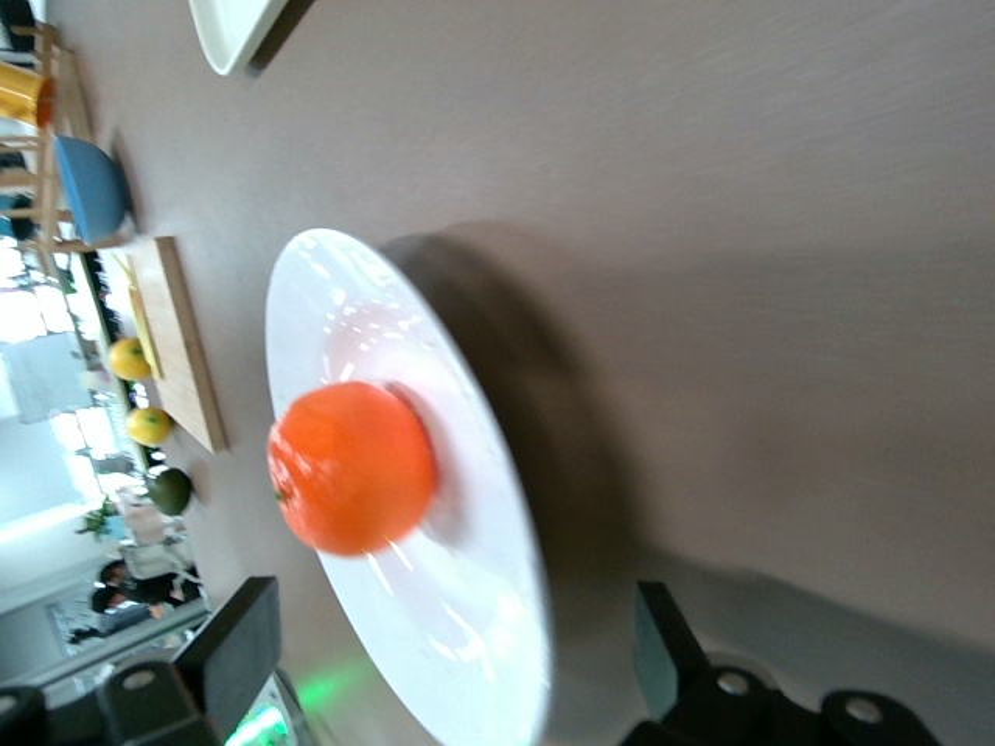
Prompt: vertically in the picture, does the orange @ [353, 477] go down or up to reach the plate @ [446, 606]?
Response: Down.

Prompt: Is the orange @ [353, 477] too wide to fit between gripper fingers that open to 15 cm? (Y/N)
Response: N.

